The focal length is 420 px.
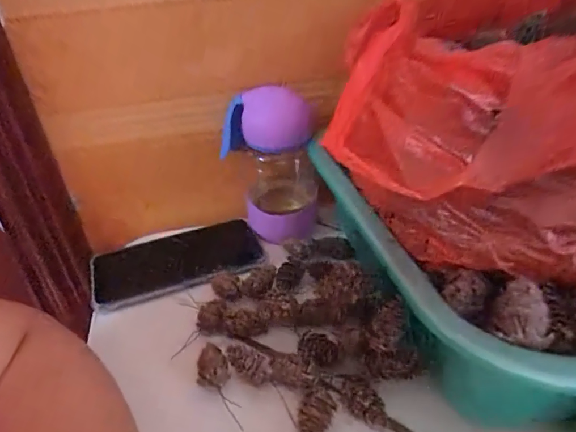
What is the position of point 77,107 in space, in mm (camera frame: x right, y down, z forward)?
(-203, -104, 394)

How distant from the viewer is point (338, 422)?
28.3cm

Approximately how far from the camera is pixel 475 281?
22.3 centimetres

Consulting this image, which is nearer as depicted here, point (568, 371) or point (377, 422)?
point (568, 371)

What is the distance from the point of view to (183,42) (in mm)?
518

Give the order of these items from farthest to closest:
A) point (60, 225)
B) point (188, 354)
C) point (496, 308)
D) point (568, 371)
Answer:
point (60, 225), point (188, 354), point (496, 308), point (568, 371)

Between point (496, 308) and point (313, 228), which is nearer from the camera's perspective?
point (496, 308)

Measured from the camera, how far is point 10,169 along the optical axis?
385 millimetres

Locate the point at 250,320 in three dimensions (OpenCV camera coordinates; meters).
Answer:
(-0.029, 0.082, 0.331)

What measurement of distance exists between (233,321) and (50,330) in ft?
0.426

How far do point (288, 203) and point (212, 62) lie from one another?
20.7 cm

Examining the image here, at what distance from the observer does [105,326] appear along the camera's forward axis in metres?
0.355

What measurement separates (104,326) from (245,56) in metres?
0.314

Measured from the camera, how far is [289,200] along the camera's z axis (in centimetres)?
44.5

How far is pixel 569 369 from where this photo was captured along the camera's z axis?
18.4cm

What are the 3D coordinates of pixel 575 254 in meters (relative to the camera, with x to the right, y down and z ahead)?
(0.135, 0.018, 0.210)

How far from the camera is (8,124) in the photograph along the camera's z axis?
0.365m

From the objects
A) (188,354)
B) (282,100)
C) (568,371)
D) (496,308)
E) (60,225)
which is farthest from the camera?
(60,225)

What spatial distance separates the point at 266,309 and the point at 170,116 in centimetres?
20.5

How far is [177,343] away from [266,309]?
7.5 centimetres

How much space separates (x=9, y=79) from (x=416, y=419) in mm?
408

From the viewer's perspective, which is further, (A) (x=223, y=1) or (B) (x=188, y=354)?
(A) (x=223, y=1)

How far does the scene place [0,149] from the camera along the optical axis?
374 mm
